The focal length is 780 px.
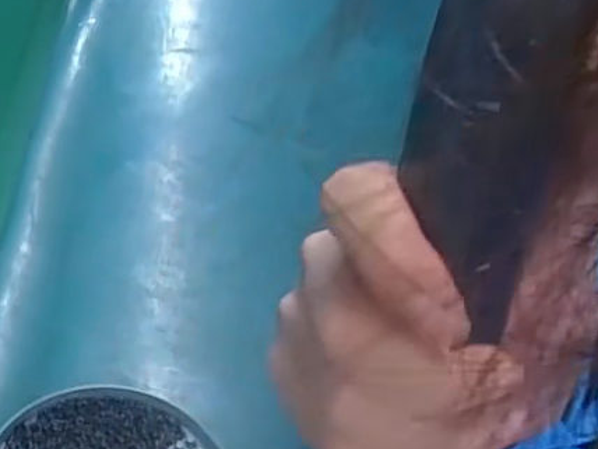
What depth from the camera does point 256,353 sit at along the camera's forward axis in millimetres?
422

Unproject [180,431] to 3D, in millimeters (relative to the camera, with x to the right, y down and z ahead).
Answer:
(-56, 97, 362)

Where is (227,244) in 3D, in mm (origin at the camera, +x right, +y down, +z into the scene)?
(-46, 12, 484)

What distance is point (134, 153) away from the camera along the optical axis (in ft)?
1.722

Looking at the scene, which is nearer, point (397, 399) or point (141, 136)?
point (397, 399)

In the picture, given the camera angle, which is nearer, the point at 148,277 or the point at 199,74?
the point at 148,277

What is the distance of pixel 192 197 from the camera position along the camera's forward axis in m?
0.507

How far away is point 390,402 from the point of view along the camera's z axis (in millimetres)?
216

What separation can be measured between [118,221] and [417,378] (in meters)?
0.306

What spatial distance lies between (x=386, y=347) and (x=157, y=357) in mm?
221

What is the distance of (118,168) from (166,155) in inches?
1.51

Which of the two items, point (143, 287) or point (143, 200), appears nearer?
point (143, 287)

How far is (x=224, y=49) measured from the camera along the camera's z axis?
25.77 inches

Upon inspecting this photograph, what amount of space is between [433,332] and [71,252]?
0.294m

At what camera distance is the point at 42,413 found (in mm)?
343

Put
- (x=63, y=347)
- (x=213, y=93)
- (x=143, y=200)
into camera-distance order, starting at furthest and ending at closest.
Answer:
1. (x=213, y=93)
2. (x=143, y=200)
3. (x=63, y=347)

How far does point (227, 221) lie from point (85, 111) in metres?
0.135

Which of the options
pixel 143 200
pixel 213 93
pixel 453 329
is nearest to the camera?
pixel 453 329

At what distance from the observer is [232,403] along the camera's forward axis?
1.291ft

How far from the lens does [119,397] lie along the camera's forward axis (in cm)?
36.3

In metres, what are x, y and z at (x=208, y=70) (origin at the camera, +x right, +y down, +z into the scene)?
(-0.074, -0.122, 0.626)

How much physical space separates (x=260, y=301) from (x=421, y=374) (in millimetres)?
253

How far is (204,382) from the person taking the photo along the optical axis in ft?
1.311
